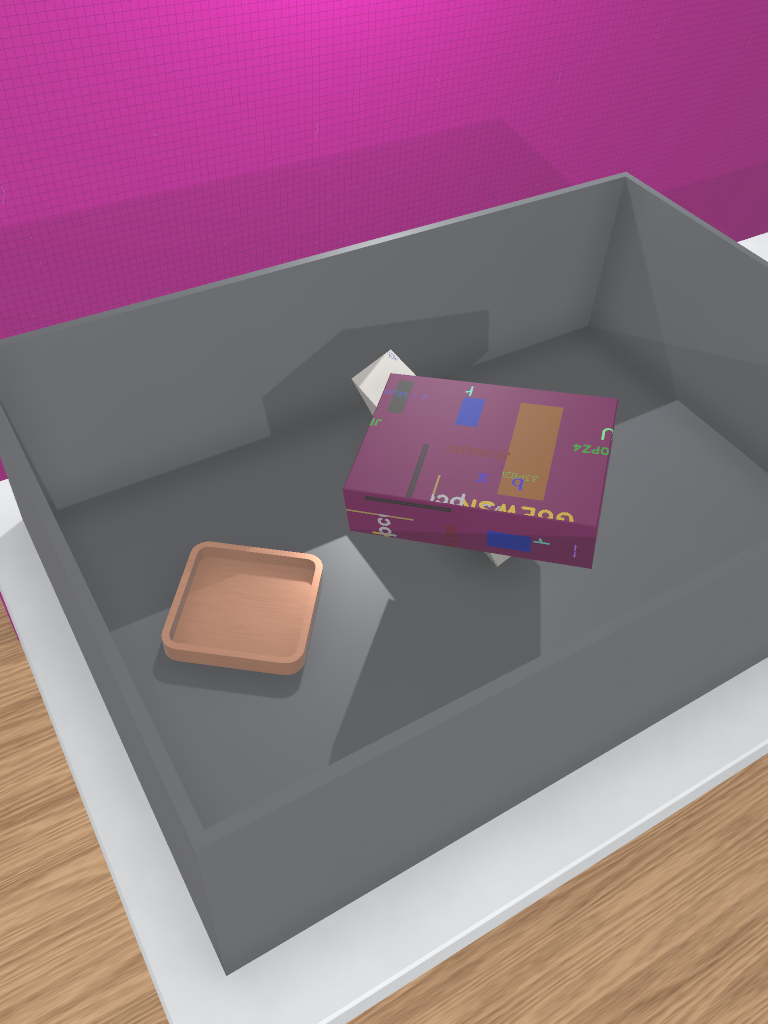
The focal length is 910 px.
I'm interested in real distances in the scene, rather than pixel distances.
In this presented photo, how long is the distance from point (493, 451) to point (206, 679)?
0.843 ft

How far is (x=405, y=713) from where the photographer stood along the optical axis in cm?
62.9

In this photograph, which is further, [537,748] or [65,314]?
[65,314]

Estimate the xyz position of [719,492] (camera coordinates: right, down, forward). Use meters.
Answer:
(0.295, -0.017, 0.797)

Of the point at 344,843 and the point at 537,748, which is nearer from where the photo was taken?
the point at 344,843

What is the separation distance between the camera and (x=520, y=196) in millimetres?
1317

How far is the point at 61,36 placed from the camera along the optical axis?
86.7 centimetres

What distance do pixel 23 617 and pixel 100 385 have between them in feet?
0.599

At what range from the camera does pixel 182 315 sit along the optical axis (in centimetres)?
68.3

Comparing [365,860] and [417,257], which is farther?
[417,257]

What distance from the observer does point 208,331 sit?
0.705 m

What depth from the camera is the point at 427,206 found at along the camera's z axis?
1.238 metres

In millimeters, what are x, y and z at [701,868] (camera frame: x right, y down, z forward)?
(417, 468, 1188)

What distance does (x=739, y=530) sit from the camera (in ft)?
2.513

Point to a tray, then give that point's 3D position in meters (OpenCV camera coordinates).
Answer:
(244, 608), at (-0.105, 0.073, 0.681)

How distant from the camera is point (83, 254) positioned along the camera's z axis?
3.357 ft

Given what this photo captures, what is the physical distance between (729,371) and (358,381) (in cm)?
34.0

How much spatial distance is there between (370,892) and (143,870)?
0.138 m
